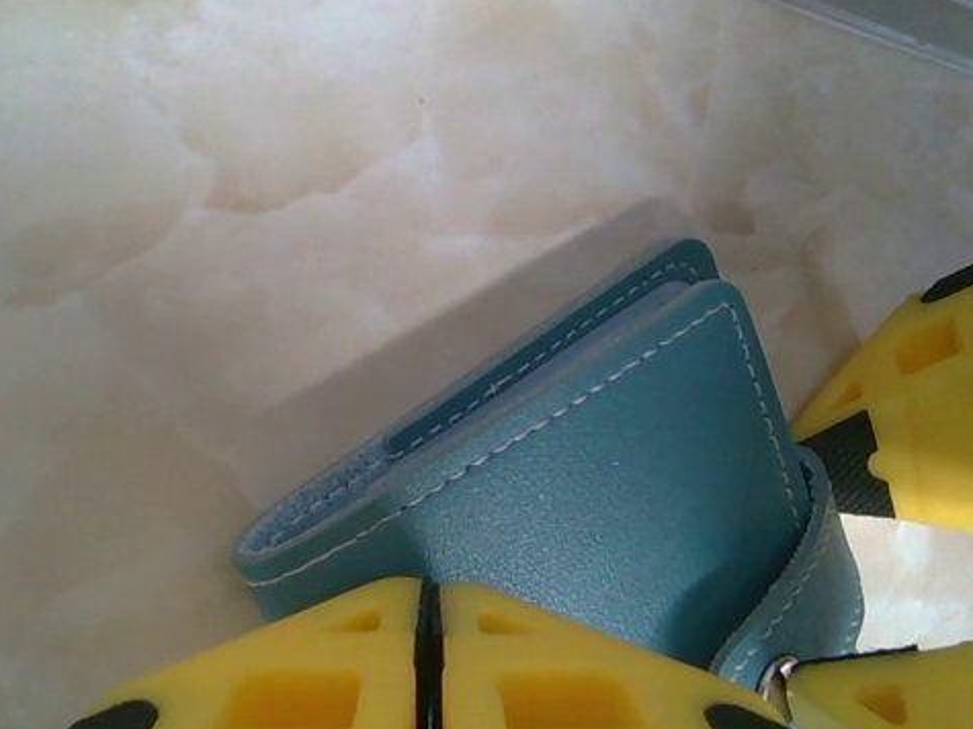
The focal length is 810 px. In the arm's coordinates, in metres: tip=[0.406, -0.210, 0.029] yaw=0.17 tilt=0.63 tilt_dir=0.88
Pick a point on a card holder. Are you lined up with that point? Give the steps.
Card holder: at (603, 461)
Going straight down, the gripper lands at: (379, 581)
Gap right in the image ≈ 0.023 m
Gap up in the image ≈ 0.017 m
Image right, in the arm's axes = (cos(yaw), sin(yaw)) = (cos(0.17), sin(0.17)) = (0.986, 0.169)
Image up, in the arm's axes = (-sin(yaw), cos(yaw)) = (-0.169, 0.986)
Move = gap right × image right + gap up × image up = 0.023 × (0.986, 0.169) + 0.017 × (-0.169, 0.986) = (0.020, 0.021) m
Goal = tip + move = (0.406, -0.210) + (0.020, 0.021) = (0.426, -0.189) m
Length of the move = √(0.020² + 0.021²) = 0.029 m
Lined up (within 0.02 m)? 0.029 ≥ 0.02, so no
